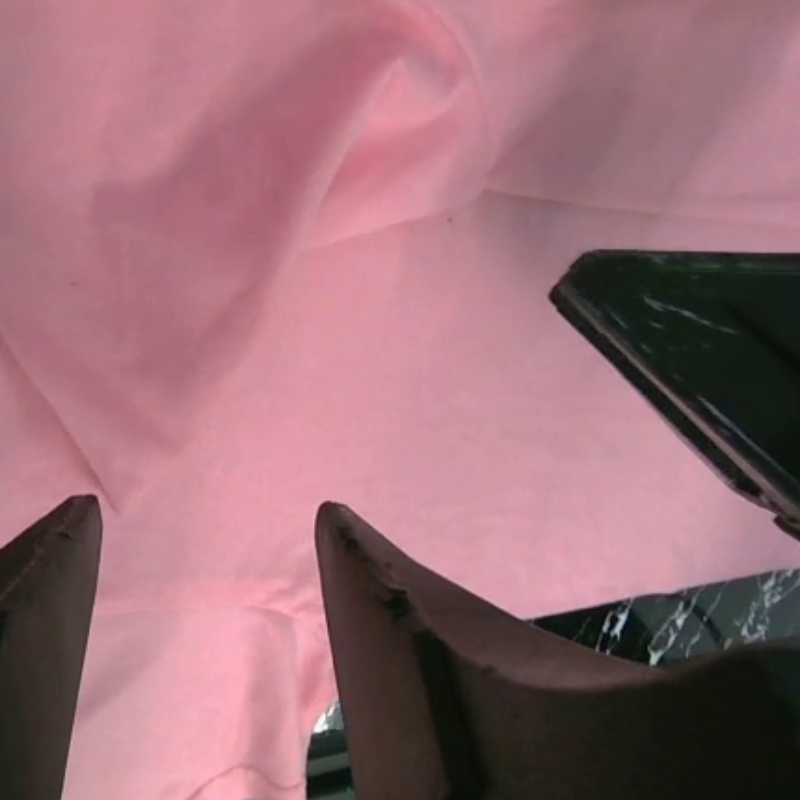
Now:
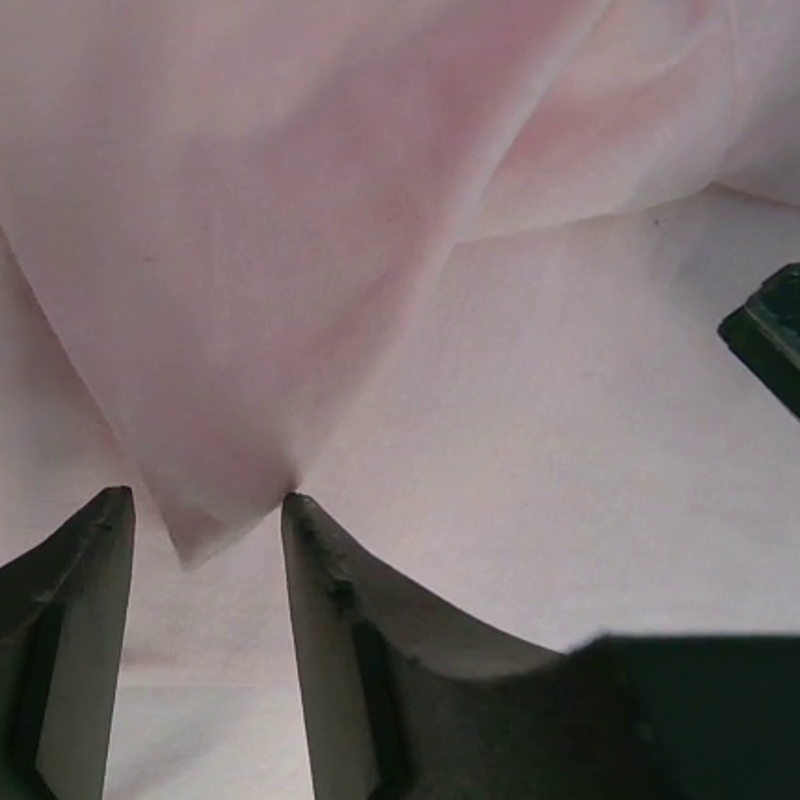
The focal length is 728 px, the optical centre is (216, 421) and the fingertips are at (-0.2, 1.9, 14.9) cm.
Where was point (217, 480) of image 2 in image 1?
[141, 445]
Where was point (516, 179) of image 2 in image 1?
[339, 203]
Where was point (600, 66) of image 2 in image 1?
[389, 118]
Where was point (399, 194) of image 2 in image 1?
[253, 225]
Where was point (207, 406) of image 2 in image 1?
[128, 389]
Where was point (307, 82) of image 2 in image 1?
[180, 142]
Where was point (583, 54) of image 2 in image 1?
[376, 111]
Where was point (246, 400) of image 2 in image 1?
[157, 381]
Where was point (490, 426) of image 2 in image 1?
[344, 384]
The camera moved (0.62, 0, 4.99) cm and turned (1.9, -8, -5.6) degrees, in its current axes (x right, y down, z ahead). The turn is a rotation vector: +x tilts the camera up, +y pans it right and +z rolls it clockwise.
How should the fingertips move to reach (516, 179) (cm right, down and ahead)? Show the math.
Same point in image 1: (339, 203)
Lens distortion: small
With the camera's turn undone = (339, 203) rotated by (-1.9, 8, 5.6) degrees = (465, 240)
Parallax in y = 240 - 179 = 61 px
Pixels from centre = 240 - 421 = -181 px
Depth = (focal length * move down - pixels from centre * move ahead) / parallax = (728 * 0 - (-181) * 4.99) / 61 = (0 - (-903.19)) / 61 = 903.19 / 61 = 14.8 cm
Right of the camera = (x - centre x) * depth / focal length = (516 - 216) * 14.8 / 728 = 6.1 cm
Down from the camera = (y - centre y) * depth / focal length = (179 - 421) * 14.8 / 728 = -4.9 cm
Offset = (right, down, depth) - fingertips = (6.1, -4.9, 14.8) - (-0.2, 1.9, 14.9) = (6.3, -6.8, -0.1) cm
Is that point where the fingertips would close? no
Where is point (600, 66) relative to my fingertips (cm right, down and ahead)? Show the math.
Same point in image 1: (389, 118)
Lens distortion: small
With the camera's turn undone = (389, 118) rotated by (-1.9, 8, 5.6) degrees = (527, 156)
Parallax in y = 156 - 66 = 90 px
Pixels from centre = 156 - 421 = -265 px
Depth = (focal length * move down - pixels from centre * move ahead) / parallax = (728 * 0 - (-265) * 4.99) / 90 = (0 - (-1322.35)) / 90 = 1322.35 / 90 = 14.7 cm
Right of the camera ≈ 7.9 cm
Down from the camera ≈ -7.3 cm
Offset = (right, down, depth) - fingertips = (7.9, -7.3, 14.7) - (-0.2, 1.9, 14.9) = (8.1, -9.2, -0.2) cm
Is that point where the fingertips would close? no
